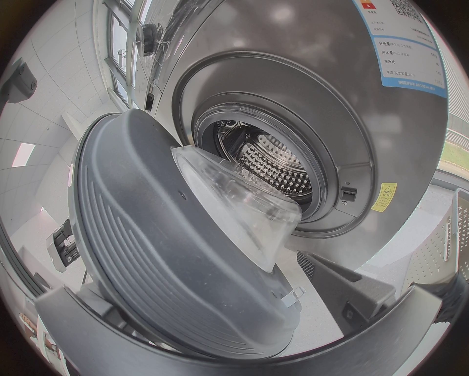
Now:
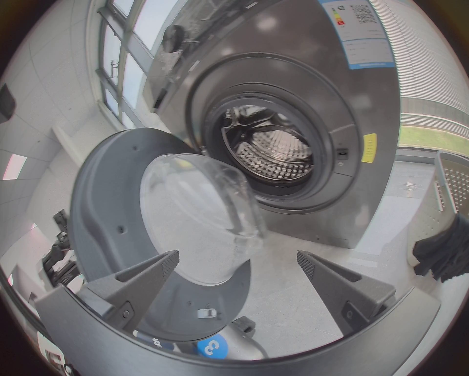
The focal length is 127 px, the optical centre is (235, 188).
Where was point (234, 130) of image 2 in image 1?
[237, 131]
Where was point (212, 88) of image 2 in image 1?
[195, 96]
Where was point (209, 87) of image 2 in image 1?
[192, 96]
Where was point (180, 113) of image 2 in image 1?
[170, 119]
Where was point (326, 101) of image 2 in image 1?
[338, 130]
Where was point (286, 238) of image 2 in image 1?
[282, 248]
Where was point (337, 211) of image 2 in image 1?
[334, 242]
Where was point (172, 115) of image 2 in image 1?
[164, 120]
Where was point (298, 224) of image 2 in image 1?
[294, 241]
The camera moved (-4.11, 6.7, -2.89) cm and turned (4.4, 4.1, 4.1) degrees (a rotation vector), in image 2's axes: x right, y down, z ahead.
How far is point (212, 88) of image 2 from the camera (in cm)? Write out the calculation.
In image 1: (195, 96)
Lens distortion: too large to triangulate
Estimated depth ~ 20.5 cm
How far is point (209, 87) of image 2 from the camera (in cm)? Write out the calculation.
In image 1: (192, 96)
Lens distortion: too large to triangulate
Estimated depth ~ 20.6 cm
